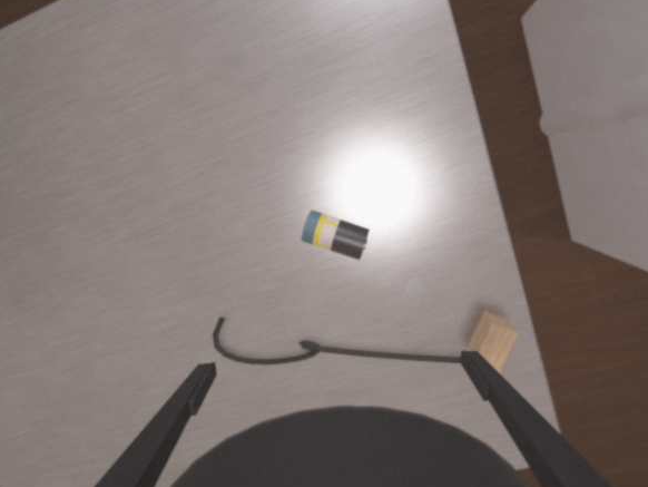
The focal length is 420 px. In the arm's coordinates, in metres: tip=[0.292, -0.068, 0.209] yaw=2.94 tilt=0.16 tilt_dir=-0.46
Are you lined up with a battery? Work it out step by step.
Battery: pixel (335, 234)
Spot straight below the gripper: (376, 237)
Error right in the picture ≈ -0.036 m
Error up in the picture ≈ 0.008 m
Picture right, in the arm's axes = (cos(yaw), sin(yaw)) = (cos(2.94), sin(2.94)) = (-0.980, 0.200)
Picture up, in the arm's axes = (-sin(yaw), cos(yaw)) = (-0.200, -0.980)
Move = error right × picture right + error up × picture up = -0.036 × (-0.980, 0.200) + 0.008 × (-0.200, -0.980) = (0.034, -0.015) m
Goal = tip + move = (0.292, -0.068) + (0.034, -0.015) = (0.326, -0.083) m
Distance to move = √(0.034² + (-0.015)²) = 0.037 m
Lined up (within 0.02 m)? 0.037 ≥ 0.02, so no
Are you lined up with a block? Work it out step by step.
Block: pixel (493, 339)
Spot straight below the gripper: (376, 237)
Error right in the picture ≈ 0.112 m
Error up in the picture ≈ -0.093 m
Picture right, in the arm's axes = (cos(yaw), sin(yaw)) = (cos(2.94), sin(2.94)) = (-0.980, 0.200)
Picture up, in the arm's axes = (-sin(yaw), cos(yaw)) = (-0.200, -0.980)
Move = error right × picture right + error up × picture up = 0.112 × (-0.980, 0.200) + (-0.093) × (-0.200, -0.980) = (-0.091, 0.114) m
Goal = tip + move = (0.292, -0.068) + (-0.091, 0.114) = (0.201, 0.046) m
Distance to move = √((-0.091)² + 0.114²) = 0.146 m
Lined up (within 0.02 m)? 0.146 ≥ 0.02, so no
